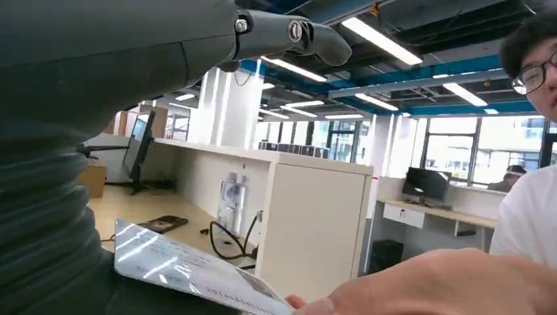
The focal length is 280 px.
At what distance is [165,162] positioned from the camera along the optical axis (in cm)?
146.7

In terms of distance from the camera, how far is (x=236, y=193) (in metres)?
0.817

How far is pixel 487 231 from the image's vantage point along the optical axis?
1797mm

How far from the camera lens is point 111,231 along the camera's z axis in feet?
2.236
